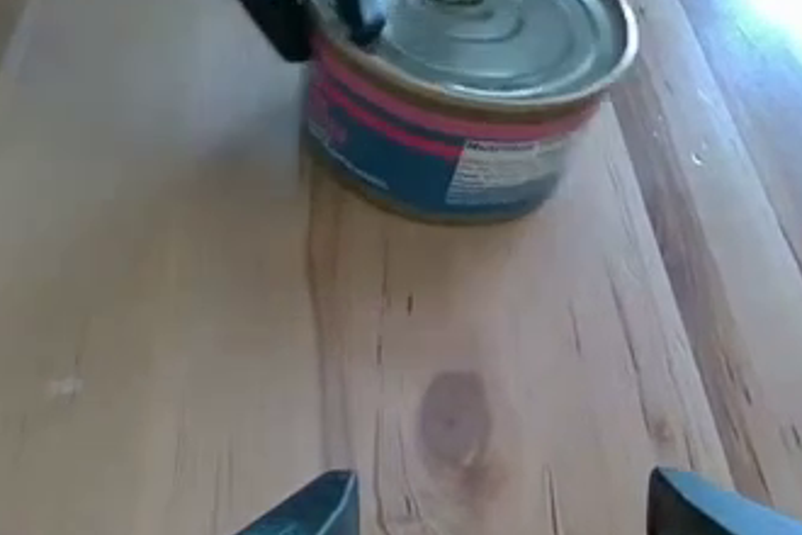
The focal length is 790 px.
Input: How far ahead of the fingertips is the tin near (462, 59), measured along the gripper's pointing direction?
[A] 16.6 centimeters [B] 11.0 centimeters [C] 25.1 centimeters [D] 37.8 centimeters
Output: B
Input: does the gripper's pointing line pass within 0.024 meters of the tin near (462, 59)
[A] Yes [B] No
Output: B
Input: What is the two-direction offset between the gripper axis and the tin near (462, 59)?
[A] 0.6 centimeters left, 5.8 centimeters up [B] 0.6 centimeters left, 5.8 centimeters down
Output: A
